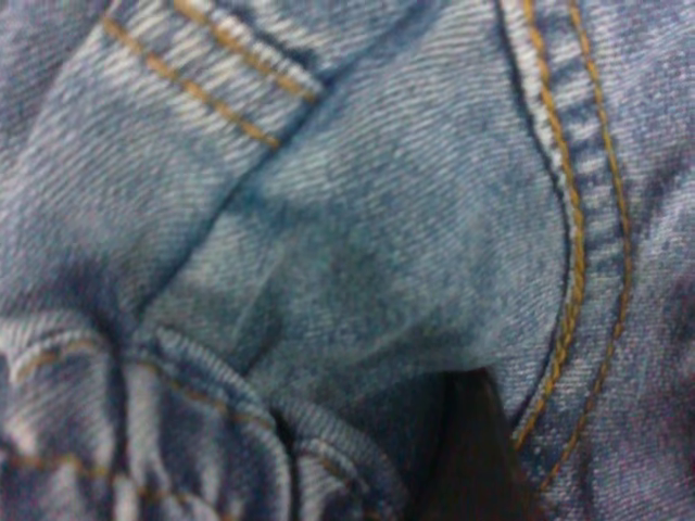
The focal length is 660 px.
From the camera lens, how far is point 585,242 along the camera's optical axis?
112 mm

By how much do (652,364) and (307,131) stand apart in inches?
2.89

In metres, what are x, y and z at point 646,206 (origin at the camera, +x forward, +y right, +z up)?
(0.112, 0.049, 0.010)

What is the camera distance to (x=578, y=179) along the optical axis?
11.0 cm

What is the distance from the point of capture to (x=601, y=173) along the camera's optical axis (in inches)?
4.34

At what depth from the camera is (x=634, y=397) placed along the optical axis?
119 mm

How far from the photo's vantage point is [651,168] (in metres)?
0.112

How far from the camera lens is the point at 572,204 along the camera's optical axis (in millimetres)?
111

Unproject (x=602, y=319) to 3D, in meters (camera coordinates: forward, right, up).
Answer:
(0.116, 0.043, -0.009)

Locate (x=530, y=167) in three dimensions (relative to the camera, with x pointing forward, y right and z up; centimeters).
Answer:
(10.9, 2.9, 1.7)

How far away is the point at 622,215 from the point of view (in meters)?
0.112

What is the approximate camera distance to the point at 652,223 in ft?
0.370

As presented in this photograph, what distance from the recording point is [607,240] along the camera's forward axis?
0.368 ft
